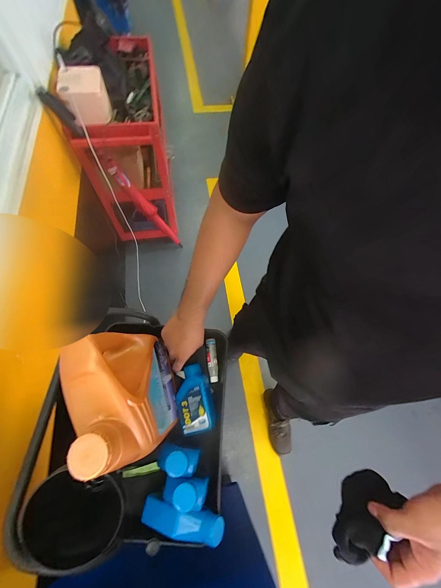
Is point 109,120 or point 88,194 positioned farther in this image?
point 88,194

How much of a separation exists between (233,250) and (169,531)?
0.494m

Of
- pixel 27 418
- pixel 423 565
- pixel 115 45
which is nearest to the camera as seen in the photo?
pixel 423 565

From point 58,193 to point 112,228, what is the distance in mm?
308

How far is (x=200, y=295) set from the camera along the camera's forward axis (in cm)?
46.0

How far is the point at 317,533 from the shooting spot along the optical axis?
1211mm

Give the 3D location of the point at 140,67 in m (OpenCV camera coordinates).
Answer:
(-0.348, -0.985, 1.028)

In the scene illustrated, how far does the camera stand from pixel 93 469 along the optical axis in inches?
10.82

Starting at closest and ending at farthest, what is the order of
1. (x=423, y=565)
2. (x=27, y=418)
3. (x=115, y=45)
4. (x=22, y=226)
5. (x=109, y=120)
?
(x=423, y=565) → (x=22, y=226) → (x=27, y=418) → (x=109, y=120) → (x=115, y=45)

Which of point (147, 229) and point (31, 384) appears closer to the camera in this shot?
point (31, 384)

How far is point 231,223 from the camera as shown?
1.321 feet

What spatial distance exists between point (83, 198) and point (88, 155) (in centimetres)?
22.1

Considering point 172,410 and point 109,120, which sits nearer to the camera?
point 172,410

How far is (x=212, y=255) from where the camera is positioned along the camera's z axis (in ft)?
1.392

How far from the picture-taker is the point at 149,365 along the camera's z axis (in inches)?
17.45

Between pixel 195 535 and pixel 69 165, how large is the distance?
1159mm

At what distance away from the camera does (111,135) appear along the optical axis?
0.852 meters

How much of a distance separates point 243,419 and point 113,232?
3.938 ft

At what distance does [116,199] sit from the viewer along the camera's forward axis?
3.743 ft

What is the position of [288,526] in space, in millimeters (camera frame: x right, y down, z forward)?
(346, 1178, 1194)

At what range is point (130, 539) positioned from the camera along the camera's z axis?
403 millimetres

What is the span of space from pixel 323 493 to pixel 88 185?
77.90 inches

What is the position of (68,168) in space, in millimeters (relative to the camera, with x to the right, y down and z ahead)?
(-587, -485, 908)
